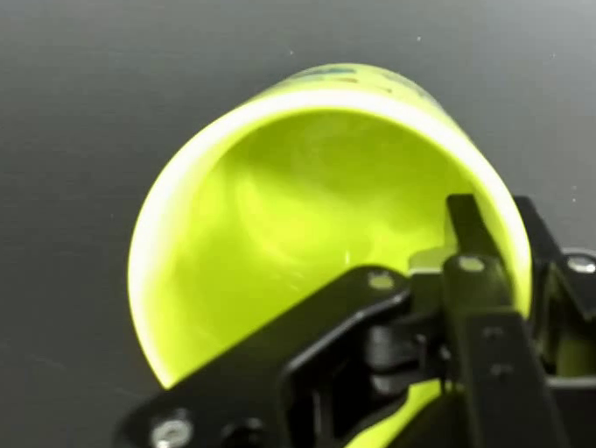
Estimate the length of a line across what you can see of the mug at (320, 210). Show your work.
True span ≈ 7.9 cm
Endpoints: (130, 248), (498, 175)
Span in the image = √((498 − 130)² + (248 − 175)²) = 375 px
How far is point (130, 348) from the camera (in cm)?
24.8
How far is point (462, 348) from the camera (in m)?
0.095
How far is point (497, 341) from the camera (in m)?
0.096
